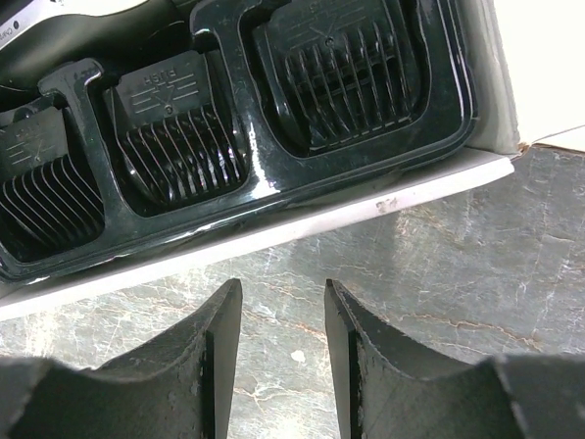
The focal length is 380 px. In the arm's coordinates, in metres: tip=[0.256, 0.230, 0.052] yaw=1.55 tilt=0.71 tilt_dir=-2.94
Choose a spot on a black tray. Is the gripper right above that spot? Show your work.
Black tray: pixel (300, 100)
Where the gripper would land: (299, 263)
Error right in the image ~ 0.009 m
Error up in the image ~ 0.068 m
Image right, in the arm's axes = (cos(yaw), sin(yaw)) = (cos(1.55), sin(1.55)) = (0.021, 1.000)
Image up, in the arm's axes = (-sin(yaw), cos(yaw)) = (-1.000, 0.021)
Move = error right * image right + error up * image up = 0.009 * (0.021, 1.000) + 0.068 * (-1.000, 0.021) = (-0.068, 0.010) m
Target = tip + move = (0.256, 0.230) + (-0.068, 0.010) = (0.188, 0.240) m
Distance to move = sqrt((-0.068)**2 + 0.010**2) = 0.069 m
Lined up (within 0.02 m)? 0.069 >= 0.02, so no
